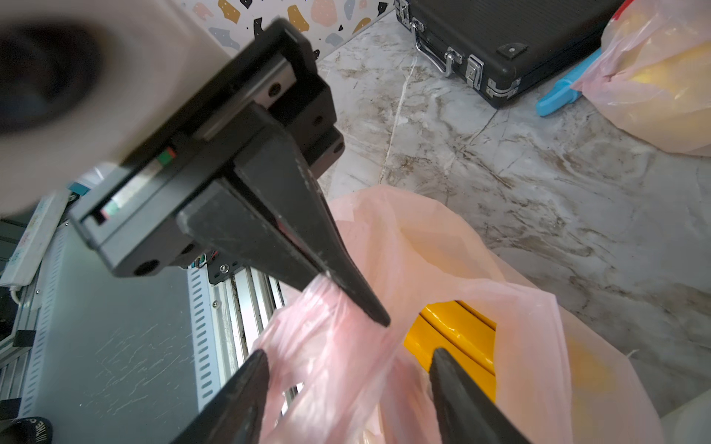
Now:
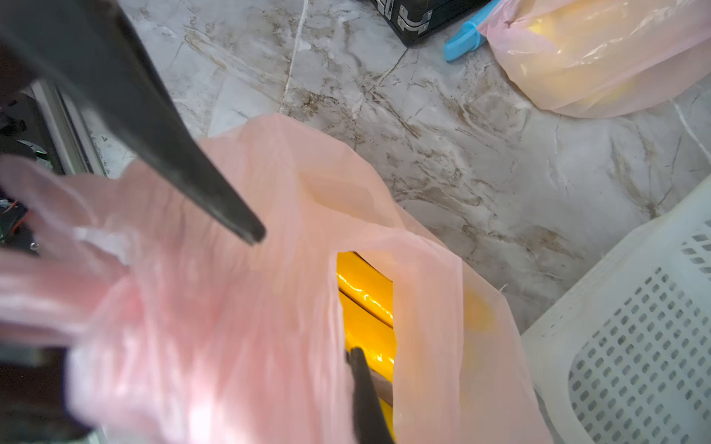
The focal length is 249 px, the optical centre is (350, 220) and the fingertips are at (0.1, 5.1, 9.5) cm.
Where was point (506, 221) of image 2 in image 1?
[629, 275]
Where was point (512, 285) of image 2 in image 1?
[646, 351]
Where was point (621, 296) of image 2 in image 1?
out of view
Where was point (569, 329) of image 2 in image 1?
out of view
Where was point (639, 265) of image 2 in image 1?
out of view
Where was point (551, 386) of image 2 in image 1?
out of view
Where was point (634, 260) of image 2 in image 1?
out of view
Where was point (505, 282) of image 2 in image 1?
[635, 347]
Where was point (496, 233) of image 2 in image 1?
[616, 288]
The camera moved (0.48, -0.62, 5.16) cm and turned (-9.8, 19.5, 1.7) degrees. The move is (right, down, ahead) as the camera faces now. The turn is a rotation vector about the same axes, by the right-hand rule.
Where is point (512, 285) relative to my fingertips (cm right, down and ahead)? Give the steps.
Match in image 1: (646, 351)
Lens distortion: small
Without the rotation = (646, 351) rotated by (9.8, -19.5, -1.7) degrees = (489, 271)
Parallax in x = 489 - 512 = -23 px
Pixels from centre = 489 - 350 = 139 px
Depth = (focal length * move right - pixels from centre * move ahead) / parallax = (249 * 0.48 - 139 * 5.16) / (-23) = (119.52 - 717.24) / (-23) = -597.72 / (-23) = 26.0 cm
Right of the camera: about 17.0 cm
Down from the camera: about 6.3 cm
Offset = (right, down, depth) - fingertips = (17.0, 6.3, 26.0) - (0.1, 5.1, 9.5) = (16.9, 1.2, 16.5) cm
Would closing now pinch that exact spot? no
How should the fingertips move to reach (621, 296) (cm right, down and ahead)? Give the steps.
Match in image 1: out of view, so can't triangulate
Depth by eye: about 15.8 cm
Right of the camera: about 17.3 cm
Down from the camera: about 4.5 cm
Offset = (right, down, depth) - fingertips = (17.3, 4.5, 15.8) - (0.1, 5.1, 9.5) = (17.2, -0.6, 6.3) cm
Would closing now pinch that exact spot? no
